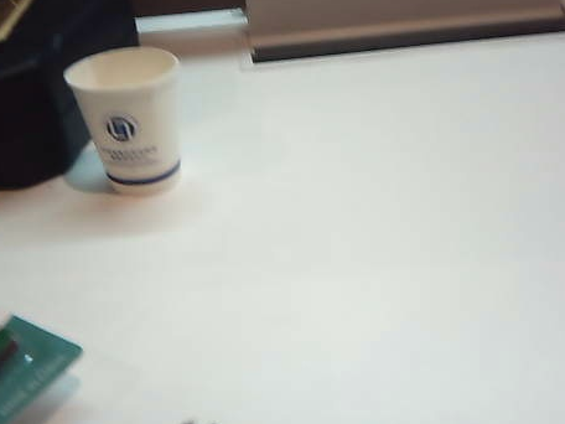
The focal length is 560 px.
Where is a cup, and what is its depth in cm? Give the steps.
Position in the image: (149, 159)
Edge pixels: (121, 49), (123, 192)
Span in pixels = √((123 − 121)² + (192 − 49)²) = 143 px
Physical span ≈ 10.1 cm
Distance from the camera = focal length × physical span / span in pixels = 560 × 10.1 / 143 = 39.6 cm
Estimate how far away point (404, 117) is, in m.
0.472
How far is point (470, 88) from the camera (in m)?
0.506
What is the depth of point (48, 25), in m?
0.450
